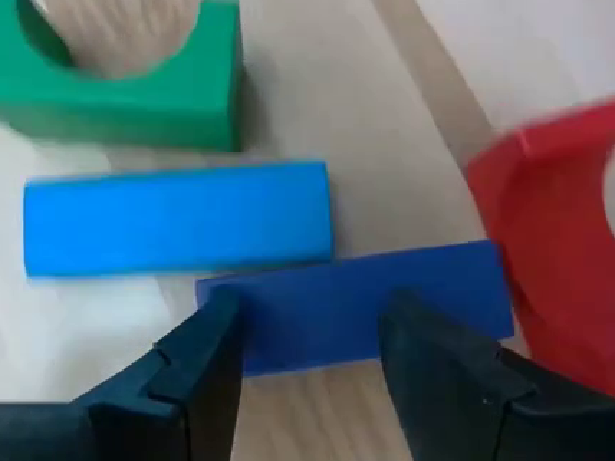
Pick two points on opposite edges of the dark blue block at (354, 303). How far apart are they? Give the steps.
Physical size: about 2.3 cm
Edges: (348, 260), (362, 358)
Apparent size = sqrt((362 - 348)^2 + (358 - 260)^2) = 99 px
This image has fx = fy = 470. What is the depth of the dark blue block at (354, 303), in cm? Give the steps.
Distance = focal length * physical size / apparent size = 470 * 2.3 / 99 = 10.9 cm
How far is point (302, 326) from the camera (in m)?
0.109
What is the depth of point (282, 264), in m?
0.115
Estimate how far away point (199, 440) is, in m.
0.064
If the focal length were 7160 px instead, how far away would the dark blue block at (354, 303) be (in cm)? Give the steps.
Distance = focal length * physical size / apparent size = 7160 * 2.3 / 99 = 166.3 cm
